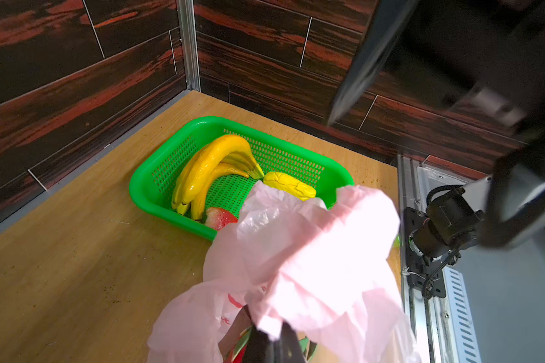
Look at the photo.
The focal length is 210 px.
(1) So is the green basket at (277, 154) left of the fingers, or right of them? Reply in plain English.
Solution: Right.
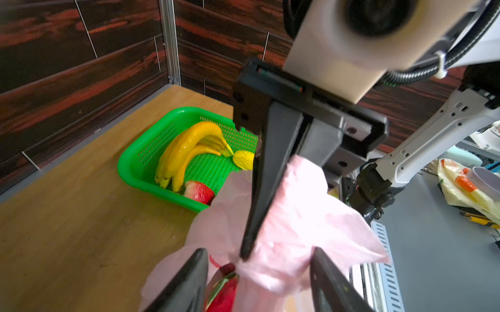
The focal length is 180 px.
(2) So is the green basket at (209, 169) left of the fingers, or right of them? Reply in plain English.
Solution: Left.
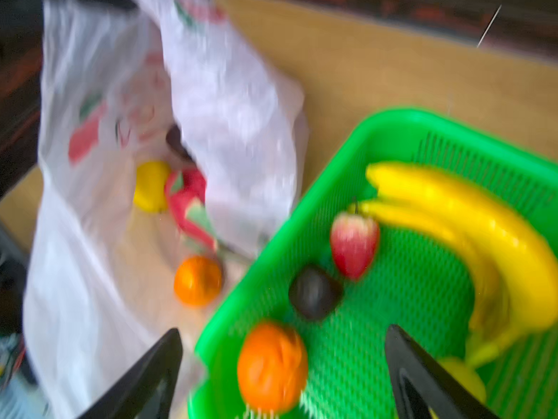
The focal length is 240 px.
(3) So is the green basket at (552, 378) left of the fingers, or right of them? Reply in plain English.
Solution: Right.
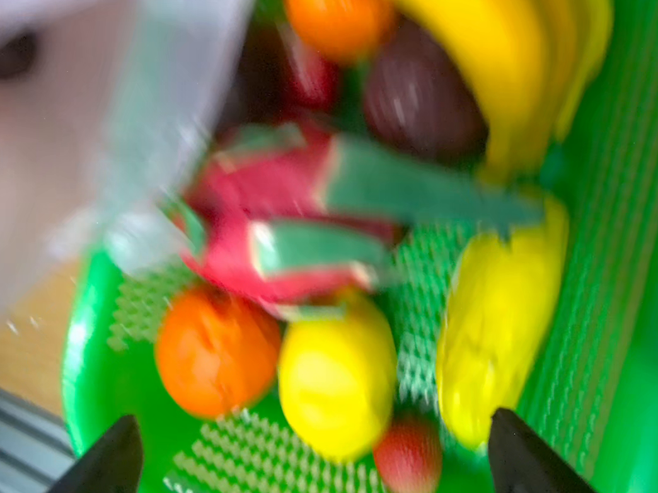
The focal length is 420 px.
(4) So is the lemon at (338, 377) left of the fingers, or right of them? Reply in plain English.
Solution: Right.
